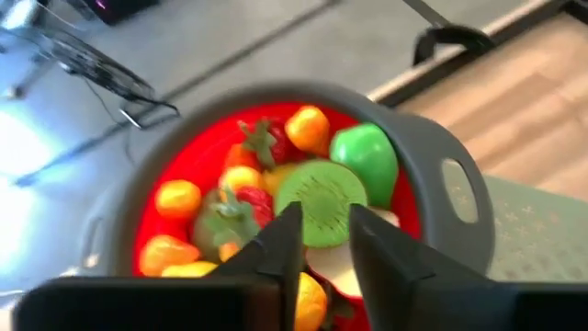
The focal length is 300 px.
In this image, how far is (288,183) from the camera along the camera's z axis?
0.542 ft

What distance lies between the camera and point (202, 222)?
8.06 inches

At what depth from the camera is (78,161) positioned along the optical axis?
1.79 meters

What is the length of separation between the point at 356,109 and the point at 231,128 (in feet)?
0.31

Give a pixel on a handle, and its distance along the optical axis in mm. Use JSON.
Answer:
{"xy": [457, 188], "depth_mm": 151}

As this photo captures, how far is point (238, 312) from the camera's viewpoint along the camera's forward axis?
3.7 centimetres

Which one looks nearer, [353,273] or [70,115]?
[353,273]

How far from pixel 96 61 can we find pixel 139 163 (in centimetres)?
162.9

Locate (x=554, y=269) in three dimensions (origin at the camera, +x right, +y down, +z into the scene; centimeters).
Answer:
(16.5, 6.5, 18.8)

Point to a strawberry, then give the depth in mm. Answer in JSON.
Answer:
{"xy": [267, 142], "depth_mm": 204}

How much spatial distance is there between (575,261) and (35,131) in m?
2.69

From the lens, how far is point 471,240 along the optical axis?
0.14m

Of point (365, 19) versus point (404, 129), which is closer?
point (404, 129)

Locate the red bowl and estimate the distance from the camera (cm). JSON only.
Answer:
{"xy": [184, 151], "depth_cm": 22.3}

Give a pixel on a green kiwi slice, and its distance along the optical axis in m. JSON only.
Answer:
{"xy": [323, 195], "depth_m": 0.161}

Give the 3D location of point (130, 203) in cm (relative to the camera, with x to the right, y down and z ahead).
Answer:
(-11.2, 2.4, 20.1)

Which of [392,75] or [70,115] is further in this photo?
[70,115]

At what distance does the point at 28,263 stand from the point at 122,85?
107.3 cm

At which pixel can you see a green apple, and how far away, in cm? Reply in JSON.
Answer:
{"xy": [366, 158], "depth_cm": 17.1}

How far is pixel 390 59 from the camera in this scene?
5.057 ft

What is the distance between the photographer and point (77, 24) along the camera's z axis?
2478 millimetres

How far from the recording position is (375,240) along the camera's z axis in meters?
0.08
